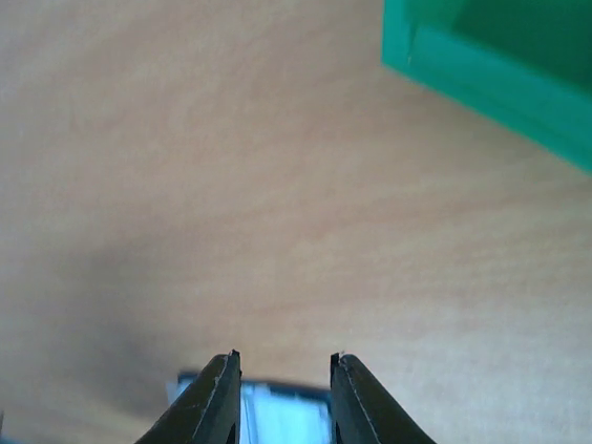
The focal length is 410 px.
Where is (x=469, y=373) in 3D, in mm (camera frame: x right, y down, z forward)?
(93, 81, 222)

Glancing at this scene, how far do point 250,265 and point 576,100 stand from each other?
21.2 centimetres

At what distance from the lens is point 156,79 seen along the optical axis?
1.098 feet

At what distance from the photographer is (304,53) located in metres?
0.260

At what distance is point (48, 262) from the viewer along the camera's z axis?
1.477 feet

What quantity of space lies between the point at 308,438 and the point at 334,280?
0.348 ft

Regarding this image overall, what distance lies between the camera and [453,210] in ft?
0.723

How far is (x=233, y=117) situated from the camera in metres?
0.295

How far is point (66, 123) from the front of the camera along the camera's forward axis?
409mm

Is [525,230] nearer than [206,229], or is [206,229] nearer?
[525,230]

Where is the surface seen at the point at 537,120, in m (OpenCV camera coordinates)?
(0.096, -0.040, 0.166)

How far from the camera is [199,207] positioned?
0.319 metres

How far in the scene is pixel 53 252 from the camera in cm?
44.4

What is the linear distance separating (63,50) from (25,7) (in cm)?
9.2

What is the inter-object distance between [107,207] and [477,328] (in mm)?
327

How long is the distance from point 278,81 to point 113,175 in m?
0.193

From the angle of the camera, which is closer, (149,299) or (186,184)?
(186,184)

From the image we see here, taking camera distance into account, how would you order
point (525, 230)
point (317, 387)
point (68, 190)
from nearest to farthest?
point (525, 230)
point (317, 387)
point (68, 190)

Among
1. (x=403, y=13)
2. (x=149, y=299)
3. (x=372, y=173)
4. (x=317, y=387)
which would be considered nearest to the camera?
(x=403, y=13)

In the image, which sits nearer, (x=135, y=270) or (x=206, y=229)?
(x=206, y=229)

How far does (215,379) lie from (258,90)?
238mm

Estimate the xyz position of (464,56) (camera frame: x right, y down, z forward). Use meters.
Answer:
(0.069, -0.068, 0.172)

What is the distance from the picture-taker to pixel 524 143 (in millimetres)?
201
